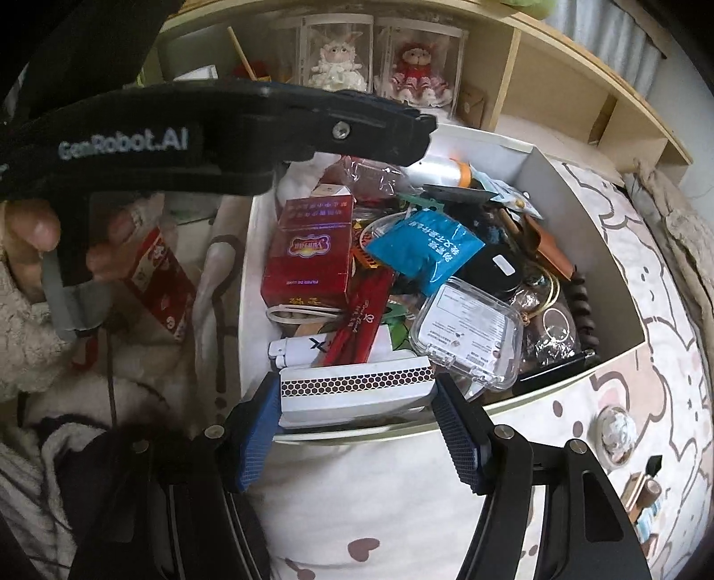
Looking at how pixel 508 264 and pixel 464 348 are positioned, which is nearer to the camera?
pixel 464 348

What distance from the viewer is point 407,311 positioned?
0.177m

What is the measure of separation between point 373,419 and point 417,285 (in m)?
0.102

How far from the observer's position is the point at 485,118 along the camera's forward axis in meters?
0.383

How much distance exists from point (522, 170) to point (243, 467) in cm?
39.5

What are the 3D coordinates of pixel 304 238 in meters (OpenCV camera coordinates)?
(-0.038, -0.047, 0.182)

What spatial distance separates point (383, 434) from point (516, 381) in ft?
0.327

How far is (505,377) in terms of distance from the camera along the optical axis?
0.479 ft

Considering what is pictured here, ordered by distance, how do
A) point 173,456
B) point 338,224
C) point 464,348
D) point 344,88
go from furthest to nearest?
point 344,88, point 338,224, point 464,348, point 173,456

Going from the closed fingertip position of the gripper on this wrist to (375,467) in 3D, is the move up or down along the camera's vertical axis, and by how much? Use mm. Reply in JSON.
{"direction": "down", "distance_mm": 91}

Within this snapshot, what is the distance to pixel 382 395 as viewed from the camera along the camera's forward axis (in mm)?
105

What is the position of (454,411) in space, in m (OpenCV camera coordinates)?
(0.033, 0.036, 0.086)

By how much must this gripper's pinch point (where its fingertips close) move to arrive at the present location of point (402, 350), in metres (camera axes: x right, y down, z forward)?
(0.024, -0.011, 0.030)

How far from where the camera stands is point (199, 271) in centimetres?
54.7

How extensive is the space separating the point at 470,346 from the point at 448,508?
143 millimetres

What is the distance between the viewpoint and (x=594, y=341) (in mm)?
171

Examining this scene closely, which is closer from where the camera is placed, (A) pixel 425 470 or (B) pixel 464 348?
(B) pixel 464 348

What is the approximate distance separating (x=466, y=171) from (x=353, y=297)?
0.662 ft

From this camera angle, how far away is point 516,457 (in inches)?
2.31

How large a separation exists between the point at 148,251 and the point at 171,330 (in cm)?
15.1

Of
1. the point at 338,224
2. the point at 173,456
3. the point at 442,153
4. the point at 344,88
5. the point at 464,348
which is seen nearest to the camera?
the point at 173,456

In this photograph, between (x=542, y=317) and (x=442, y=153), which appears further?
(x=442, y=153)

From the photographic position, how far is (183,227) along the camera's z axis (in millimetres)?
614

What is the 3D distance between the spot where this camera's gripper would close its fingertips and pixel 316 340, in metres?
0.051

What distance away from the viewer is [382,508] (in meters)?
0.176

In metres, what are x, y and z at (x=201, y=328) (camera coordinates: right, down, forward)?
(-0.163, 0.022, 0.251)

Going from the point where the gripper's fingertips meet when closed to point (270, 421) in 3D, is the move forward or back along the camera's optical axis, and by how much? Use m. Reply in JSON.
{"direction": "back", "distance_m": 0.039}
